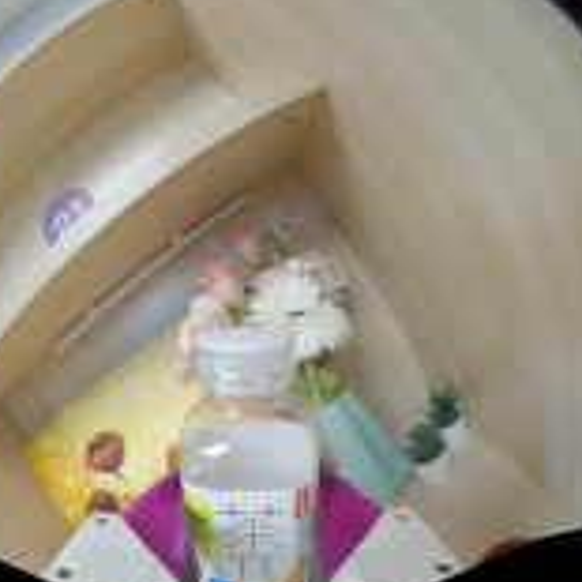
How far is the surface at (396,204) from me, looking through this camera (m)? About 0.317 m.
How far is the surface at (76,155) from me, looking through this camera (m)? About 0.468 m.
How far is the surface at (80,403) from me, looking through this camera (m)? About 0.450 m.
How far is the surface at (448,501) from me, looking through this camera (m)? About 0.339 m.
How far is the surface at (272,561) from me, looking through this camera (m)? About 0.094 m.
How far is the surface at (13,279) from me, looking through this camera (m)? About 0.459 m.
